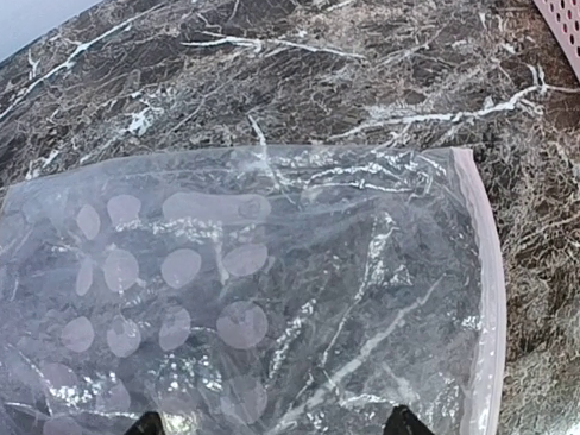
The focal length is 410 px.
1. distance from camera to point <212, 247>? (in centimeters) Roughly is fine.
26
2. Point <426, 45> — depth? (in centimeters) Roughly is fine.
31
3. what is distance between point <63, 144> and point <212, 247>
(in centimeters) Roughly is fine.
18
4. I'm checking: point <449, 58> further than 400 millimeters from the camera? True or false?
false
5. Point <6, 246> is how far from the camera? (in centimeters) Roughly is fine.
28
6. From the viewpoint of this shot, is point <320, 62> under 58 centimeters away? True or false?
true
